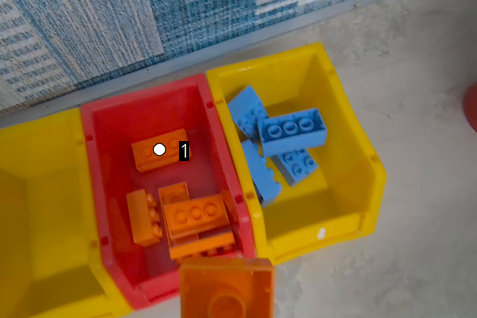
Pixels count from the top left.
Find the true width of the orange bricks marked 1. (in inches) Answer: 1.3
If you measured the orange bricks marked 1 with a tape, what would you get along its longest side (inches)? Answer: 2.5
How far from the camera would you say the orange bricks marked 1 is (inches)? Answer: 11.1
